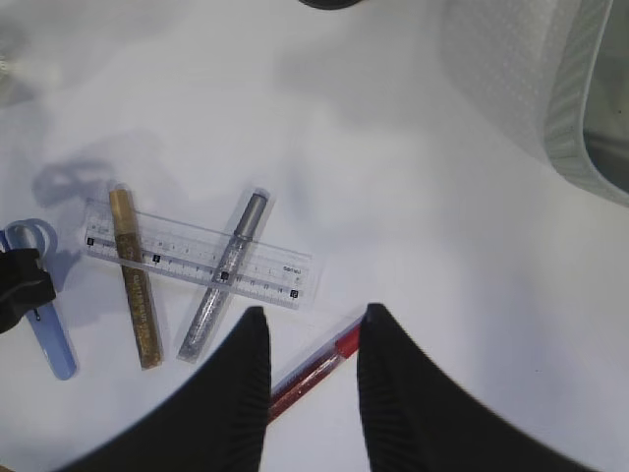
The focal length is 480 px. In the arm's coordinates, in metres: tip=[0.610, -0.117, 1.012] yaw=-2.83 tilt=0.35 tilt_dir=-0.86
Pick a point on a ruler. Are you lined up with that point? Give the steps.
Ruler: pixel (182, 251)
Where the gripper would land: (349, 220)
Gap right in the picture ≈ -0.120 m
Gap up in the picture ≈ -0.022 m
Picture right, in the arm's axes = (cos(yaw), sin(yaw)) = (cos(-2.83), sin(-2.83)) = (-0.952, -0.307)
Picture up, in the arm's axes = (-sin(yaw), cos(yaw)) = (0.307, -0.952)
Move = gap right · picture right + gap up · picture up = -0.120 · (-0.952, -0.307) + (-0.022) · (0.307, -0.952) = (0.107, 0.058) m
Target = tip + move = (0.610, -0.117) + (0.107, 0.058) = (0.717, -0.059) m
Length of the move = √(0.107² + 0.058²) = 0.122 m
Lined up (within 0.02 m)? 0.122 ≥ 0.02, so no
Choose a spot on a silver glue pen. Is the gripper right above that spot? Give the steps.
Silver glue pen: pixel (208, 314)
Where the gripper would land: (349, 220)
Gap right in the picture ≈ -0.099 m
Gap up in the picture ≈ -0.067 m
Picture right, in the arm's axes = (cos(yaw), sin(yaw)) = (cos(-2.83), sin(-2.83)) = (-0.952, -0.307)
Picture up, in the arm's axes = (-sin(yaw), cos(yaw)) = (0.307, -0.952)
Move = gap right · picture right + gap up · picture up = -0.099 · (-0.952, -0.307) + (-0.067) · (0.307, -0.952) = (0.074, 0.094) m
Target = tip + move = (0.610, -0.117) + (0.074, 0.094) = (0.684, -0.023) m
Length of the move = √(0.074² + 0.094²) = 0.120 m
Lined up (within 0.02 m)? 0.120 ≥ 0.02, so no
